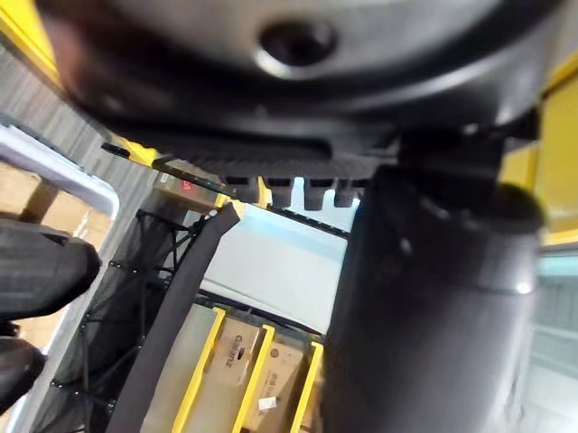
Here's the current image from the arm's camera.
Out of point (518, 248) and point (266, 171), which is closer in? It looks like point (518, 248) is nearer.
What is the distance between point (266, 171) and point (518, 248), measured point to point? I'd say 2 in.
Check whether point (498, 262) lies at a greater depth than point (241, 170). No
